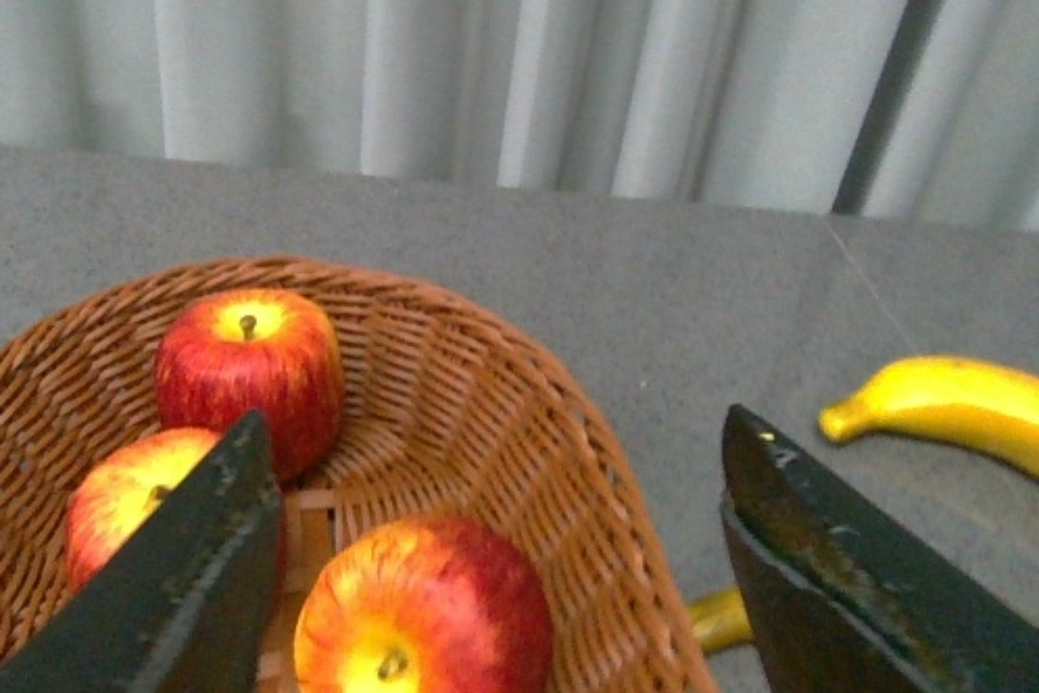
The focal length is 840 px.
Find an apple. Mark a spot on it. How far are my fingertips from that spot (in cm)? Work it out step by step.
Where the fingertips would meet: pixel (477, 419), depth: about 10.2 cm
Apple: pixel (426, 623), depth: about 21.2 cm
Ahead = object depth - fingertip depth = 21.2 - 10.2 = 11.0 cm
Right of the fingertips: about -0.3 cm
Down from the fingertips: about 7.5 cm
Distance = sqrt(ahead^2 + right^2 + down^2) = sqrt(11.0^2 + (-0.3)^2 + 7.5^2) = 13.3 cm
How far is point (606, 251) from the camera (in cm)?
53.7
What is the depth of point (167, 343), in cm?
30.0
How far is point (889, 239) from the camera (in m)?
0.581
